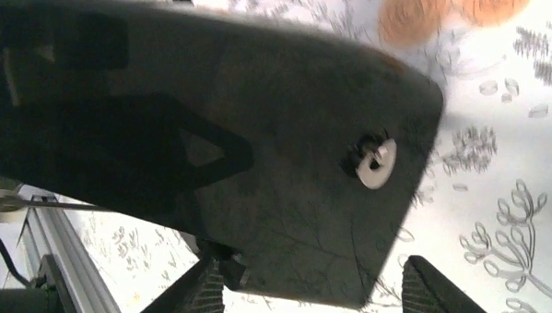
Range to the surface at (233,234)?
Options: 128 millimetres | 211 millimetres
128 millimetres
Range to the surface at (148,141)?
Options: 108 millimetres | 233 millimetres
108 millimetres
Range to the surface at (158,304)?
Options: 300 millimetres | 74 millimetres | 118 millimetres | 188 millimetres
74 millimetres
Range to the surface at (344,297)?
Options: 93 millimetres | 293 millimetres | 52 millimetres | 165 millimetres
165 millimetres
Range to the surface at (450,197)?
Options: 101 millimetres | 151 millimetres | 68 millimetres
151 millimetres
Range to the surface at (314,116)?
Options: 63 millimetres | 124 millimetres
124 millimetres
